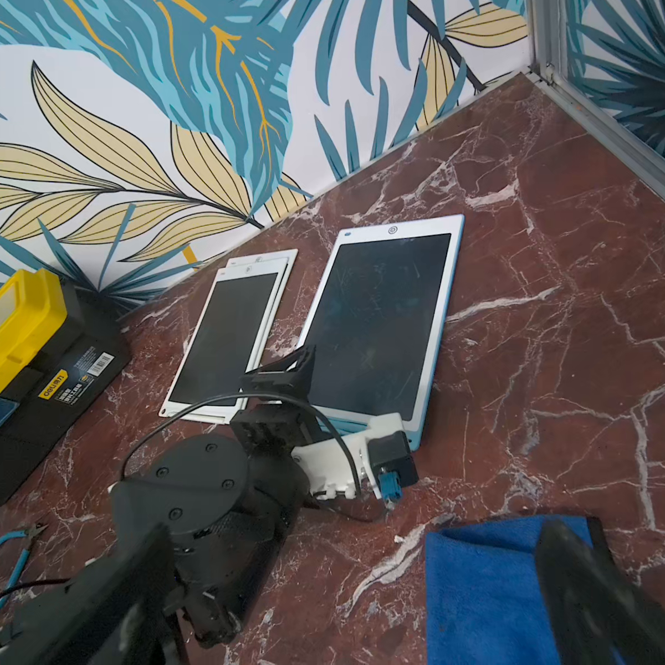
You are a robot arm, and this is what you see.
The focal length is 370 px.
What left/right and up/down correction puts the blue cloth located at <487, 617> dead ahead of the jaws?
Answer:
right by 103 millimeters, then down by 225 millimeters
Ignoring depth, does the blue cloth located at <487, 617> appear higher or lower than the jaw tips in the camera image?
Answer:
lower
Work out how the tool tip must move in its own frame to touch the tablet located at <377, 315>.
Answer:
right by 28 millimeters, then down by 109 millimeters, then forward by 364 millimeters
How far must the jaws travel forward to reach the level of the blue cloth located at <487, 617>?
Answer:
roughly 101 millimeters
